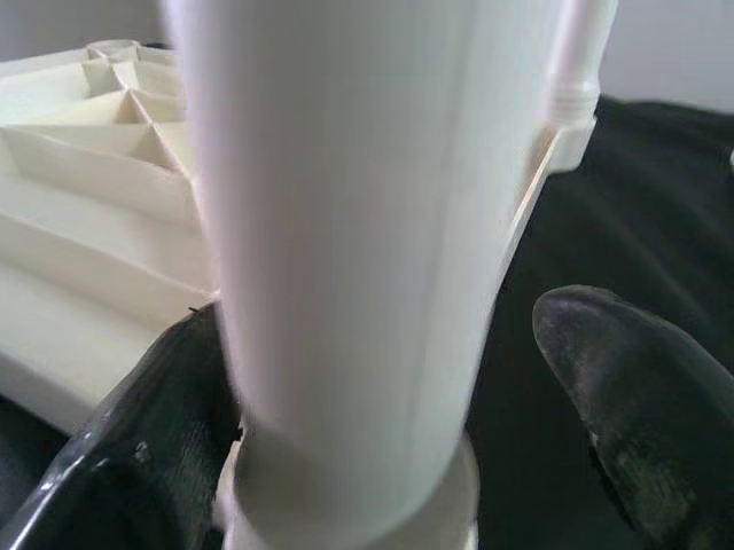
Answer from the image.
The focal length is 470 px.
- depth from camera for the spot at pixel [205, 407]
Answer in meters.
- approx. 0.065 meters
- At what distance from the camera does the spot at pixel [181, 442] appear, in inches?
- approx. 2.4 inches
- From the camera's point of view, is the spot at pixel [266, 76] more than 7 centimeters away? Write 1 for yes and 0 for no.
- 0
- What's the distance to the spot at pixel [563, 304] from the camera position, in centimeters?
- approx. 9.2 centimeters
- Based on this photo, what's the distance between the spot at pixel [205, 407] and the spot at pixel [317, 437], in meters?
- approx. 0.017 meters
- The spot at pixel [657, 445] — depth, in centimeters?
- approx. 6.4 centimeters
